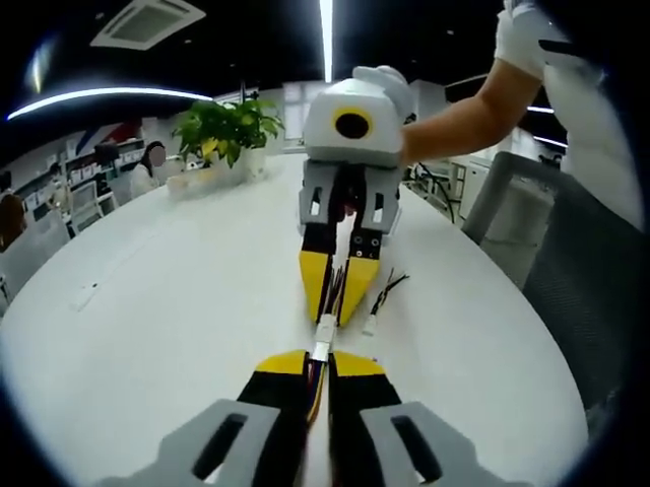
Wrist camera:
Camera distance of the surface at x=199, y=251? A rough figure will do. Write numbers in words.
twenty-seven centimetres
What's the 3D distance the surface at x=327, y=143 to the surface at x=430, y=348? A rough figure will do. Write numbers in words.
seventeen centimetres
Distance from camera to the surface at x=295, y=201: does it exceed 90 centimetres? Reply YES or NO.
NO
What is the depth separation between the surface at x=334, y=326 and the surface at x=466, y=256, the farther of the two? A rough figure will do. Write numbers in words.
eleven centimetres
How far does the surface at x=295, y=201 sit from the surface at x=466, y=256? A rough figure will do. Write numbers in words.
thirty-five centimetres
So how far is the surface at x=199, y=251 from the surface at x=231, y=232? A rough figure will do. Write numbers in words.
six centimetres
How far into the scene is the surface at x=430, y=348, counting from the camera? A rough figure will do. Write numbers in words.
fourteen centimetres
